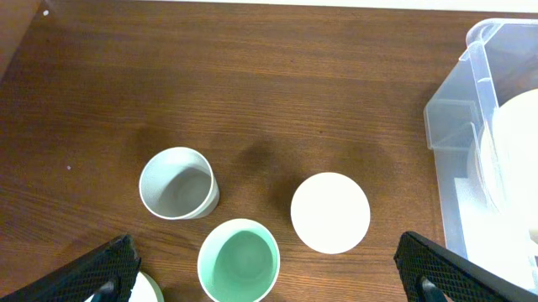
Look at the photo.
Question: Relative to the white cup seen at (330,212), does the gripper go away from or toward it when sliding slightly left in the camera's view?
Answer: away from

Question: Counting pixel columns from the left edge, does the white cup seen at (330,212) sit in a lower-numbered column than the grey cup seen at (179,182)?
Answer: no

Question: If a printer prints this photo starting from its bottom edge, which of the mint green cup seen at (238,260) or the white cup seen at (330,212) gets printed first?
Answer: the mint green cup

